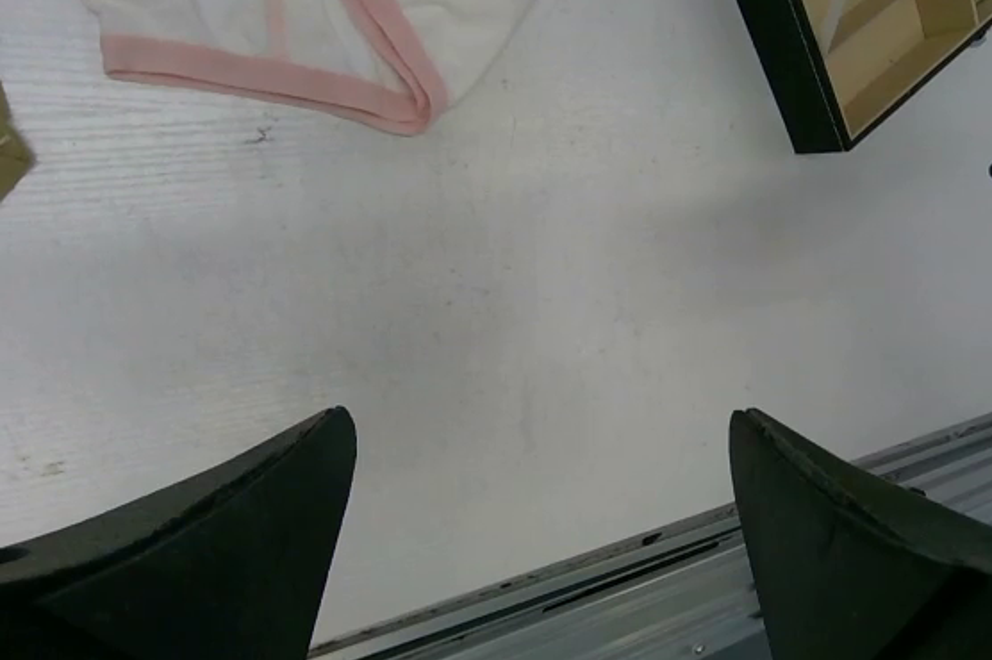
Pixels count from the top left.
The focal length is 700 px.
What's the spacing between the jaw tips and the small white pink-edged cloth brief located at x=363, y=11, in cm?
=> 30.0 cm, roughly.
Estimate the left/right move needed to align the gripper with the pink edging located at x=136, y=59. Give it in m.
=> Something like 0.195 m to the left.
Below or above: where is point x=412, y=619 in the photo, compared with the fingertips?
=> In the photo, point x=412, y=619 is below the fingertips.
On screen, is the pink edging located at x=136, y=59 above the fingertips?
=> Yes.
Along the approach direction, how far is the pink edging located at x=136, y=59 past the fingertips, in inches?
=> Around 8.5 in to go.
